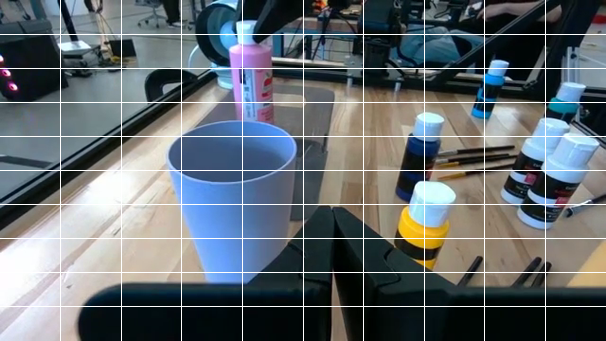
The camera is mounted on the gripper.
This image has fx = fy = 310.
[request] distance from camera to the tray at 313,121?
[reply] approx. 45.4 cm
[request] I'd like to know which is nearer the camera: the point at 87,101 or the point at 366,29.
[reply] the point at 366,29
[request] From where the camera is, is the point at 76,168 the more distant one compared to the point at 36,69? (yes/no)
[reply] no
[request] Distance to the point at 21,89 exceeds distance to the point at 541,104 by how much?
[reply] approx. 220.3 cm
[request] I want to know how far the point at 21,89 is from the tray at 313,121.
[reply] approx. 366.6 cm
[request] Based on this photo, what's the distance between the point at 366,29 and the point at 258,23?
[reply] approx. 38.4 cm
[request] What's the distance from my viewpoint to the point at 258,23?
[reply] approx. 33.9 cm
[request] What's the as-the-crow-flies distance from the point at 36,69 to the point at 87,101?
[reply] approx. 60.9 cm
